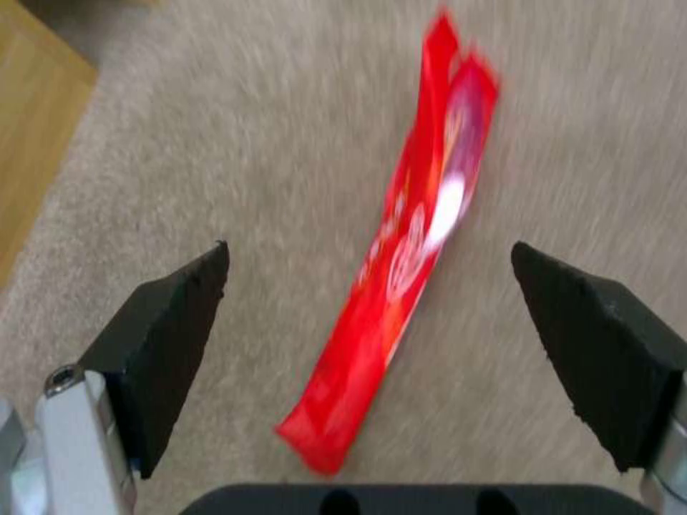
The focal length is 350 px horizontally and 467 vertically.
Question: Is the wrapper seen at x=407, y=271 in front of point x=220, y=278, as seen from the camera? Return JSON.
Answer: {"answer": false}

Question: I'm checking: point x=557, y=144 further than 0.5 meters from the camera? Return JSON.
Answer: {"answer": false}

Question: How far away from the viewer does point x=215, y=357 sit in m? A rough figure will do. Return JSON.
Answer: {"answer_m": 0.29}

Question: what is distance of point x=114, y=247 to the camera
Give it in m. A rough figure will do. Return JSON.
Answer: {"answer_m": 0.36}

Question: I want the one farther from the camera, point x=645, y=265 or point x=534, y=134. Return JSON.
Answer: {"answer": "point x=534, y=134"}

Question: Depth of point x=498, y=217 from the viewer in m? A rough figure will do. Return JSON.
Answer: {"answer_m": 0.23}

